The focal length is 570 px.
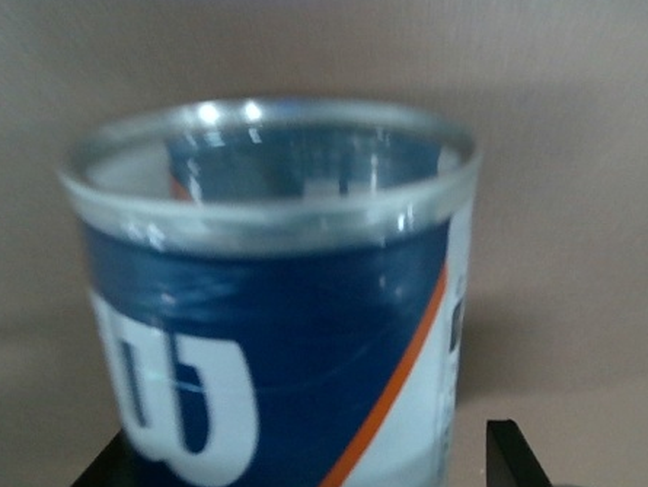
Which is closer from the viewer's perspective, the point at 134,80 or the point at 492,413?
the point at 134,80

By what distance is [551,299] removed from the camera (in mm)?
164

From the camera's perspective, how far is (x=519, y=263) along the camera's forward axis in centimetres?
15.9

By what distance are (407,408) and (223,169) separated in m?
0.07

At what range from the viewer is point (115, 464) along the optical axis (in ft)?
0.43

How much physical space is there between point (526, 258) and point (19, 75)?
0.463ft

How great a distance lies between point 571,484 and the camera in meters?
0.19

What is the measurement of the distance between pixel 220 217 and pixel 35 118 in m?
0.08

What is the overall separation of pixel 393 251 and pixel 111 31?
0.09 metres

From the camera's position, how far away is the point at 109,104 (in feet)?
0.47

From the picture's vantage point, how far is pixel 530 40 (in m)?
0.13

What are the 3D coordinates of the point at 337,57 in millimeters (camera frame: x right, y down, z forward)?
(3, -46, 137)

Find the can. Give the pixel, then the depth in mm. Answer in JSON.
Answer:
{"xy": [283, 311], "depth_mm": 95}

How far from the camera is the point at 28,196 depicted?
0.15 meters

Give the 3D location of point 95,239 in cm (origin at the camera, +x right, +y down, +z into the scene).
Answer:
(-4.1, -0.1, 10.3)

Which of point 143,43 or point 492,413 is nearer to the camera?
point 143,43

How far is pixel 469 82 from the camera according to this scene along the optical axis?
13.9cm

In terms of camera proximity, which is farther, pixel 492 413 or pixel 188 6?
pixel 492 413
